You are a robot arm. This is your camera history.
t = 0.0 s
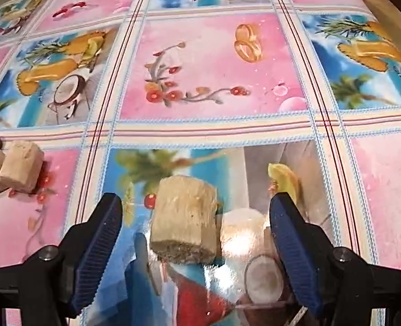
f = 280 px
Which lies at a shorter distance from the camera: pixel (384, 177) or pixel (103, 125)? pixel (384, 177)
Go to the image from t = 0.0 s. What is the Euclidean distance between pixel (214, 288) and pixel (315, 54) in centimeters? 18.3
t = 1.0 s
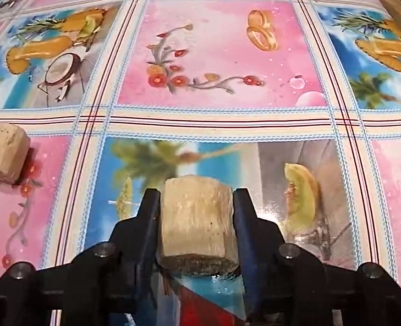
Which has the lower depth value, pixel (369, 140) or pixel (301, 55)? pixel (369, 140)
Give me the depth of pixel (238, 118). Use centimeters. 15.5
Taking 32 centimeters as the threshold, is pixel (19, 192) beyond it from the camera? no
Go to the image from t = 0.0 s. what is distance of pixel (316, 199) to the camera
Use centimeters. 14.4
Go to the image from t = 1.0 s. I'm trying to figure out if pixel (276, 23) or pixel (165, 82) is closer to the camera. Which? pixel (165, 82)
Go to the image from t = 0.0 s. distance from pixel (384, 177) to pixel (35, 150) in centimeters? 21.6
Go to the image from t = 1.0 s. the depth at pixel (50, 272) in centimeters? 7.0
